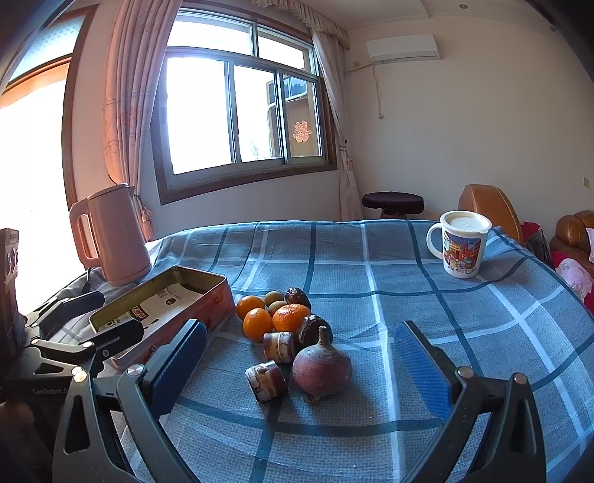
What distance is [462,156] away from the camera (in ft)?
5.469

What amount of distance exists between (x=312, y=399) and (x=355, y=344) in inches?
3.33

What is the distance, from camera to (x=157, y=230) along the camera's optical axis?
1092 millimetres

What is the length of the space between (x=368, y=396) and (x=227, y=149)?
165.5cm

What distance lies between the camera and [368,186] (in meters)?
2.456

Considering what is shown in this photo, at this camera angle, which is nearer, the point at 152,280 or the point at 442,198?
the point at 152,280

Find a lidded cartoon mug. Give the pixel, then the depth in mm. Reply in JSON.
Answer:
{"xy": [462, 247], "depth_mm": 301}

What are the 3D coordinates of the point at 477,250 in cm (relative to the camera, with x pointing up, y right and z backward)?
(0.8, 29.4, -29.2)

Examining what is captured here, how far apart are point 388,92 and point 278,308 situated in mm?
2617

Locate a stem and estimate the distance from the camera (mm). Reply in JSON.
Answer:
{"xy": [323, 336], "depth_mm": 189}

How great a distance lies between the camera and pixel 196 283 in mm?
369

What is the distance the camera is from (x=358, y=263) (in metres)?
0.415

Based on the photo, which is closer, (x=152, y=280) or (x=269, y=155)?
(x=152, y=280)

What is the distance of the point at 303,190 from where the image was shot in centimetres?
200.3

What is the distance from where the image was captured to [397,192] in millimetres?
2119

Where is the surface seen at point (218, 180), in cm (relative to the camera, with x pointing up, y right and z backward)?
(49.3, -52.7, -135.9)

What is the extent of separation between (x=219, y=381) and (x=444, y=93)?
266.5 centimetres

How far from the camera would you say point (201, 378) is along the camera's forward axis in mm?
201

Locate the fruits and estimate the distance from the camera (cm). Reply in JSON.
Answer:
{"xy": [275, 316], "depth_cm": 25.5}
